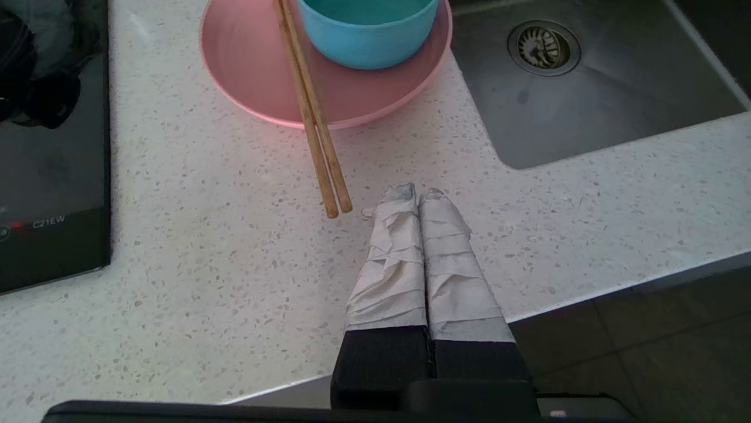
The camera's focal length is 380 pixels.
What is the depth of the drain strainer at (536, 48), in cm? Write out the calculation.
Physical span ≈ 6.2 cm
Endpoints: (508, 48), (579, 48)
Span in the image = 579 - 508 = 71 px
Depth = focal length × physical span / span in the image = 380 × 6.2 / 71 = 33.2 cm
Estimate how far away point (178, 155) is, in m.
0.30
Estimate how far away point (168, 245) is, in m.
0.27
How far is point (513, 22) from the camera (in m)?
0.34
